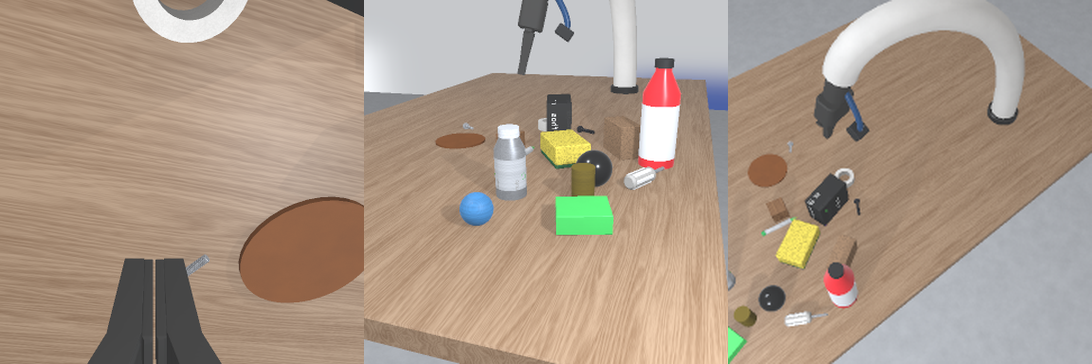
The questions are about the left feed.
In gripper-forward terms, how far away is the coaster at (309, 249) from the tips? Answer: approx. 0.148 m
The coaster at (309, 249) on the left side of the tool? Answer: nope
